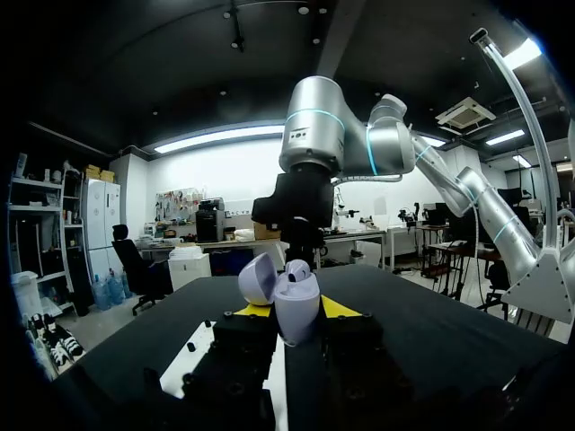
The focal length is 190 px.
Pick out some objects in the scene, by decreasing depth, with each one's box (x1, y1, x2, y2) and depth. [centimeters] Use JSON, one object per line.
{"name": "black coffee machine", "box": [196, 198, 225, 242], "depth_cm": 253.3}
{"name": "cardboard box", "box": [253, 222, 281, 240], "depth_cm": 246.6}
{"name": "white storage bin", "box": [168, 254, 211, 291], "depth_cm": 184.7}

